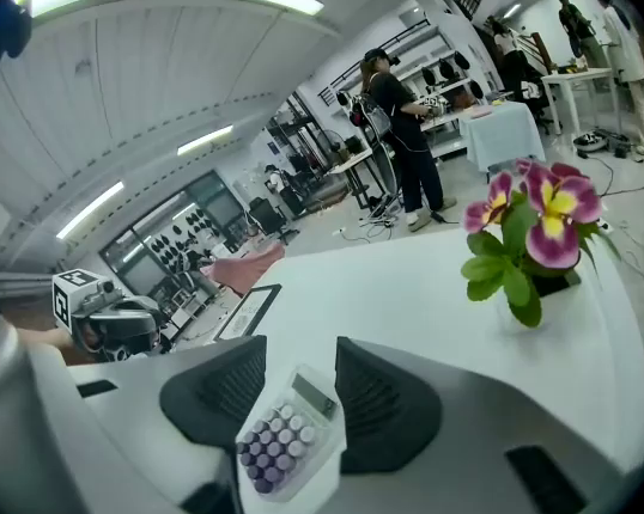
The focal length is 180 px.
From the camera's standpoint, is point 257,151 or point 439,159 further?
point 257,151

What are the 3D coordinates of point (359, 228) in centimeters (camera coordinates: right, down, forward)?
(49.6, -36.6, 233.5)

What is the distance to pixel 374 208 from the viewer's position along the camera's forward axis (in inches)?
93.26

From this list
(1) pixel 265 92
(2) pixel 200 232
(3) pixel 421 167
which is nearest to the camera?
(3) pixel 421 167

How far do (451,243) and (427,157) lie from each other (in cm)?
151.6

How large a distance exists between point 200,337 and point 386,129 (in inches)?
149.83

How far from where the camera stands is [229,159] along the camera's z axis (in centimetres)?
415.5

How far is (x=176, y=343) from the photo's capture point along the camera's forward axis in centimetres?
299.3

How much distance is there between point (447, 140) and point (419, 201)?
6.794 ft

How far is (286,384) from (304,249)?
8.884 ft

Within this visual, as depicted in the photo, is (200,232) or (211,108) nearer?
(211,108)

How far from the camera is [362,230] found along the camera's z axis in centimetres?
228.4

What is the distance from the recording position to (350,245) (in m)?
2.156

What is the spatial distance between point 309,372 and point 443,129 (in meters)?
4.652

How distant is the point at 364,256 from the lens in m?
0.395

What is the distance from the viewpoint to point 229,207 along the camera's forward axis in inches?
175.09

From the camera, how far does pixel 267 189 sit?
453.9cm

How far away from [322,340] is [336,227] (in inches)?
102.40

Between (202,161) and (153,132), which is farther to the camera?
(202,161)

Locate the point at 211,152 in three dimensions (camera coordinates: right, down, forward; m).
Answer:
(-2.897, -2.786, 3.846)

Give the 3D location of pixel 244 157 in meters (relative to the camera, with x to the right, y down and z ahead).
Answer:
(-2.137, -2.820, 4.389)

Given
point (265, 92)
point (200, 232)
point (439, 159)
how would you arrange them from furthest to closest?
point (200, 232) > point (265, 92) > point (439, 159)

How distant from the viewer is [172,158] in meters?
2.705
